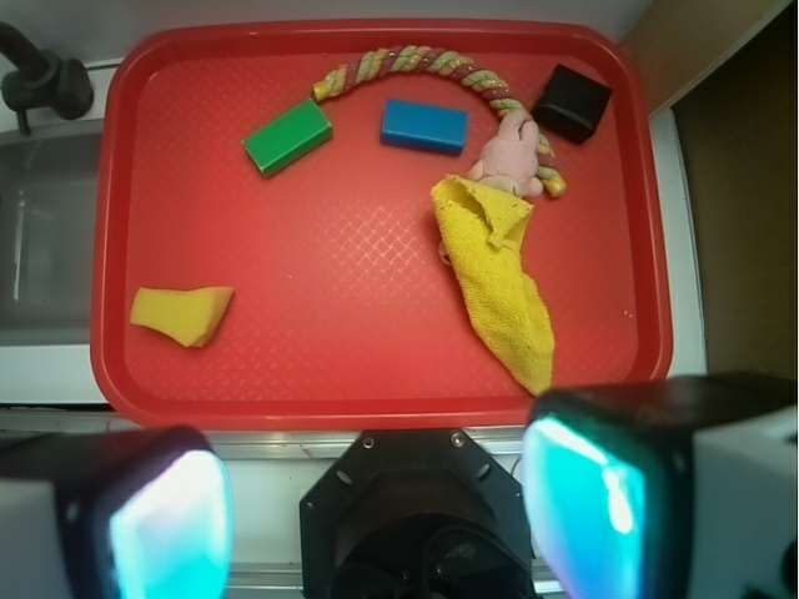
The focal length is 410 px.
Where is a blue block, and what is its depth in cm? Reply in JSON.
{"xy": [425, 125], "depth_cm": 29.4}
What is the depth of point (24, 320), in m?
0.290
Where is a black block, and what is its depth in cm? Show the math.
Position in the image: (573, 102)
Edge pixels: (557, 134), (586, 76)
Size in pixels = sqrt((586 - 557)**2 + (134 - 76)**2) = 65 px
Real size ~ 4.9 cm
Distance = focal length * real size / size in pixels = 410 * 4.9 / 65 = 30.9 cm
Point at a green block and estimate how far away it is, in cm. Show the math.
Position in the image: (289, 136)
Edge pixels: (253, 160), (325, 115)
Size in pixels = sqrt((325 - 253)**2 + (160 - 115)**2) = 85 px
Real size ~ 6.1 cm
Distance = focal length * real size / size in pixels = 410 * 6.1 / 85 = 29.4 cm
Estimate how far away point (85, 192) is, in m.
0.300
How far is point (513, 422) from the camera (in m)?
0.277
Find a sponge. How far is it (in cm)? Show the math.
Position in the image: (182, 313)
Edge pixels: (130, 317), (222, 317)
Size in pixels = 222 - 130 = 92 px
Real size ~ 6.4 cm
Distance = focal length * real size / size in pixels = 410 * 6.4 / 92 = 28.5 cm
